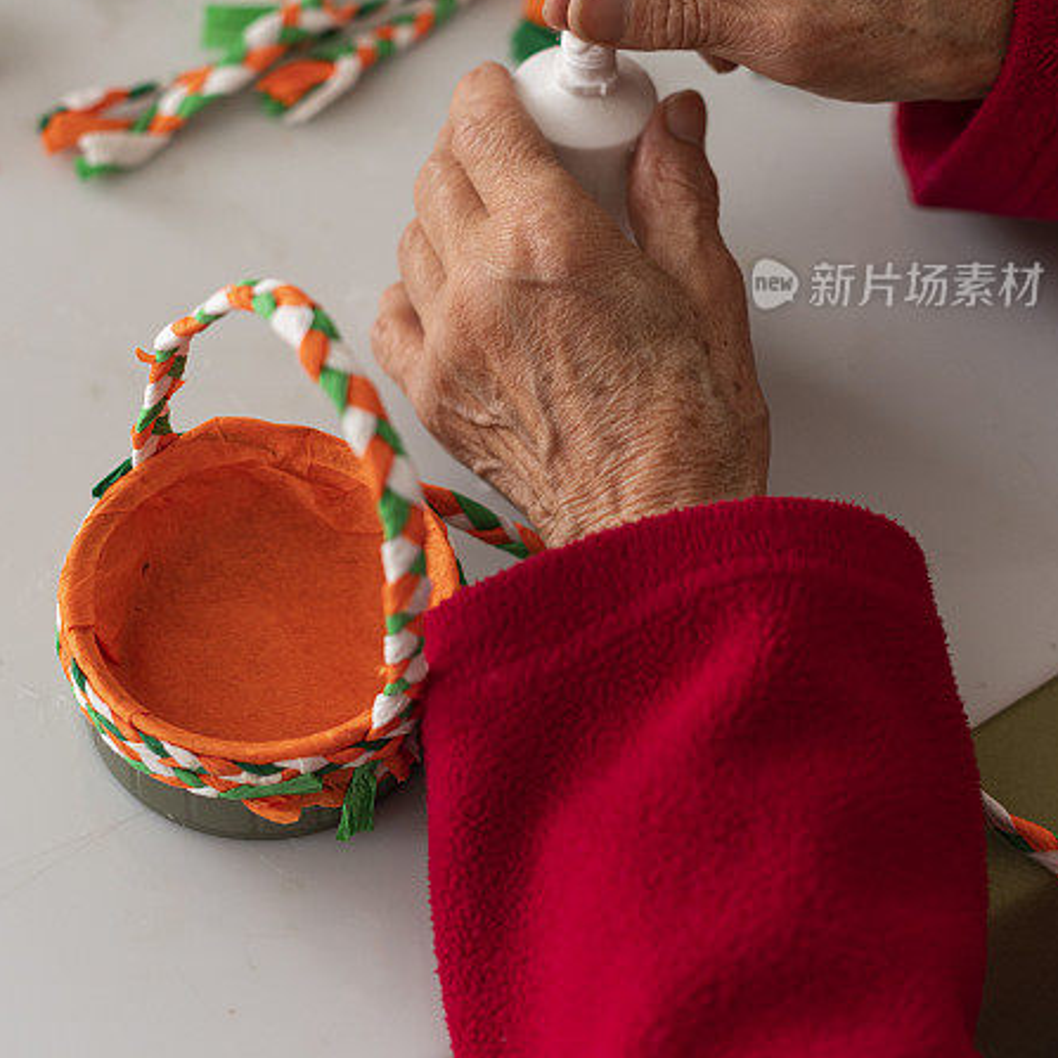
how wide would u say the white glue bottle at pixel <590, 114> is Roughly 1.3 inches.
How long would a straight line from the white glue bottle at pixel <590, 114> to the tiny woven basket at pixel <261, 597> be? Roughly 6.0 inches.
